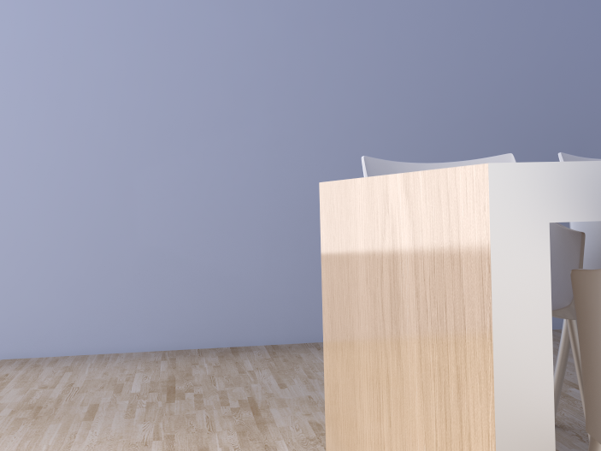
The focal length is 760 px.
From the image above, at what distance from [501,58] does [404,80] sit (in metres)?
0.50

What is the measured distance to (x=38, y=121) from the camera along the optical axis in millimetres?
3334

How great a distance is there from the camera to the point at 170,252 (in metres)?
3.45

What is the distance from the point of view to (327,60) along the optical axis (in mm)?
3531

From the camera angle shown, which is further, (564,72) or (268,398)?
(564,72)

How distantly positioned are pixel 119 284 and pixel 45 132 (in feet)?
2.47

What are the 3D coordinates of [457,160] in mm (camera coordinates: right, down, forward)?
(757, -313, 3649)

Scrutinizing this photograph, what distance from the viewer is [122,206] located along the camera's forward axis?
11.2ft

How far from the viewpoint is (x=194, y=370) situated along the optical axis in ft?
9.99

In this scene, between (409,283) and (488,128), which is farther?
(488,128)

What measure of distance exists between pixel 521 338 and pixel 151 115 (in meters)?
2.80

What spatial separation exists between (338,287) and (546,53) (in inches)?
100

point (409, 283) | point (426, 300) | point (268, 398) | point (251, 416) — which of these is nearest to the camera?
point (426, 300)

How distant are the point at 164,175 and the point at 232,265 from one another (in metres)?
0.52

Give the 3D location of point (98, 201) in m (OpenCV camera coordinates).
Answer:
(-0.91, -0.11, 3.39)

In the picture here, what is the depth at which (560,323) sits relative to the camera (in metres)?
3.76

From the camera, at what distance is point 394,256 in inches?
47.2

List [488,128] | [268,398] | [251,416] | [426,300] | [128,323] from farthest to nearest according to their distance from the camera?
[488,128]
[128,323]
[268,398]
[251,416]
[426,300]

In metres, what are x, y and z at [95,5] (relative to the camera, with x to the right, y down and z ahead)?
(-0.92, -0.99, 3.35)

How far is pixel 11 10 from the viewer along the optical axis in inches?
130

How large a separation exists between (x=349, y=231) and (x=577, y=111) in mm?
2628

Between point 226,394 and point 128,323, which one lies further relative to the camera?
point 128,323

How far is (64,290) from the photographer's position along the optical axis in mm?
3379
